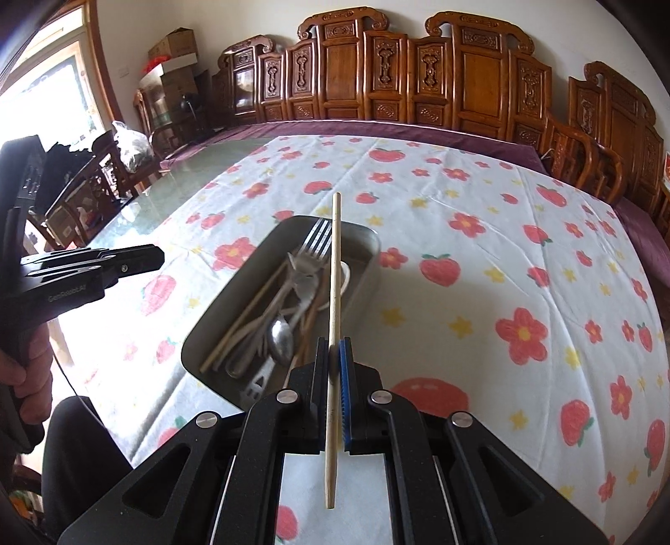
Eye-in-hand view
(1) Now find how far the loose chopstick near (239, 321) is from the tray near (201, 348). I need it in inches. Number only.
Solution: 2.0
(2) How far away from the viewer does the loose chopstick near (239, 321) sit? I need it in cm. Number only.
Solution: 24.8
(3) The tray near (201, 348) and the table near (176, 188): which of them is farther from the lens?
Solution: table
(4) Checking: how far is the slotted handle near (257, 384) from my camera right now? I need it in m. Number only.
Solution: 0.209
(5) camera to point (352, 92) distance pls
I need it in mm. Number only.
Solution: 1054
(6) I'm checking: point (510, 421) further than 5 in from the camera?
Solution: yes
